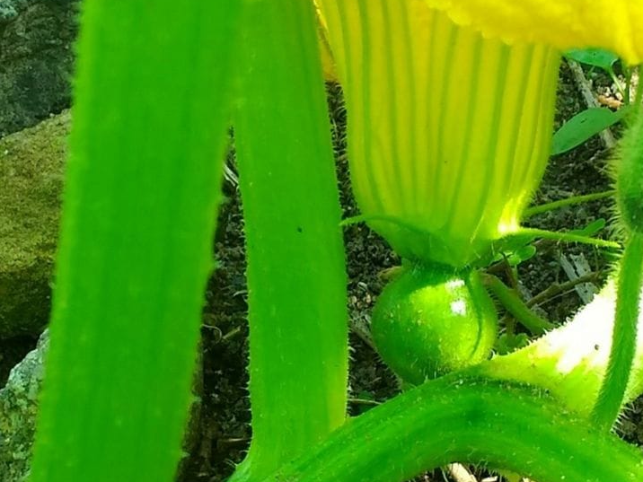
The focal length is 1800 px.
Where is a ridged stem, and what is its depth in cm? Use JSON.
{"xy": [290, 230], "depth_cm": 39.4}
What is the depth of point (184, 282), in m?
0.275
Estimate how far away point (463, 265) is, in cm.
40.6
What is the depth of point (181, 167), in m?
0.272
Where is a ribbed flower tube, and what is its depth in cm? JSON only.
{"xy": [435, 117], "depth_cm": 38.9}
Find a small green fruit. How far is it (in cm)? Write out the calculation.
Location: (433, 322)
Edges: (373, 337), (495, 310)
Apparent size = sqrt((495 - 373)**2 + (337 - 310)**2) = 125 px
True size ~ 2.8 cm
Depth = focal length * true size / apparent size = 1800 * 2.8 / 125 = 40.3 cm
